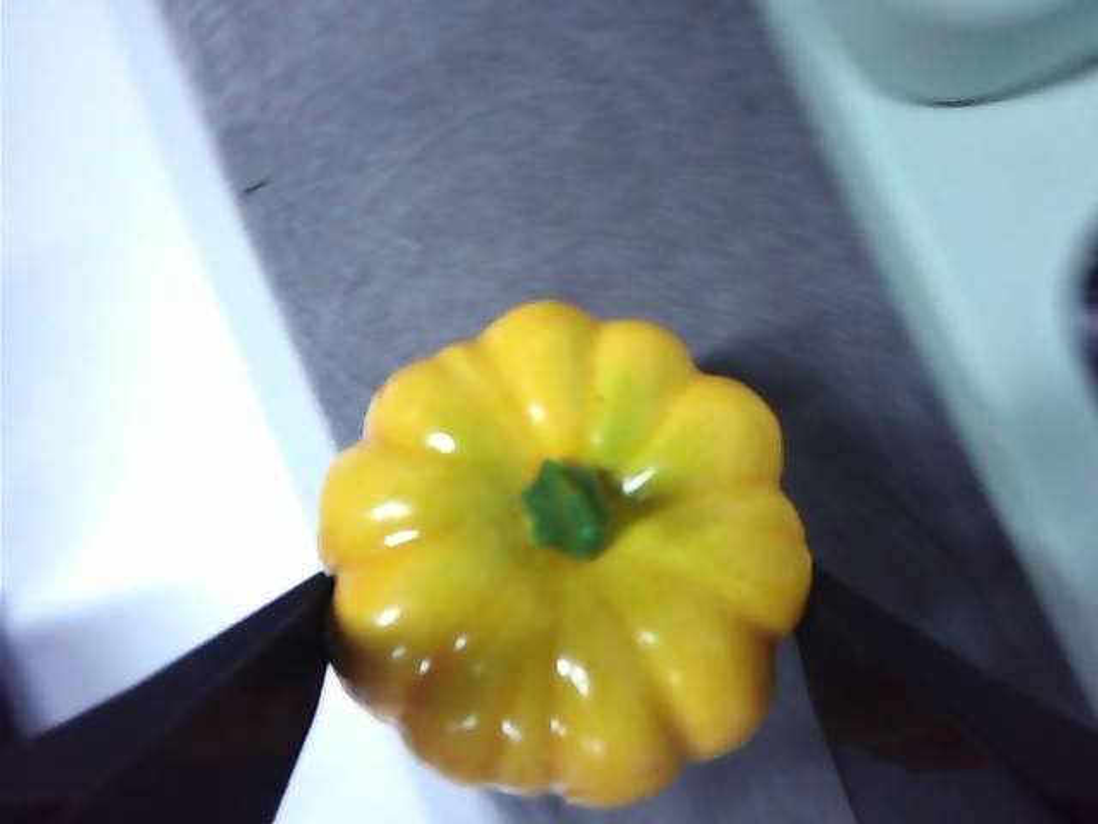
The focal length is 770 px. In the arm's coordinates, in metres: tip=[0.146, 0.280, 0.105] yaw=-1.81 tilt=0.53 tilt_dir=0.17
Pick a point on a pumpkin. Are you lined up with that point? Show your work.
Pumpkin: pixel (567, 546)
Spot straight below the gripper: (568, 595)
Offset right in the image ≈ 0.004 m
Offset up in the image ≈ 0.009 m
Image right, in the arm's axes = (cos(yaw), sin(yaw)) = (cos(-1.81), sin(-1.81)) = (-0.237, -0.972)
Image up, in the arm's axes = (-sin(yaw), cos(yaw)) = (0.972, -0.237)
Move = offset right × image right + offset up × image up = 0.004 × (-0.237, -0.972) + 0.009 × (0.972, -0.237) = (0.008, -0.006) m
Target = tip + move = (0.146, 0.280) + (0.008, -0.006) = (0.154, 0.274) m
Length of the move = √(0.008² + (-0.006)²) = 0.010 m
Lined up (within 0.02 m)? 0.010 < 0.02, so yes
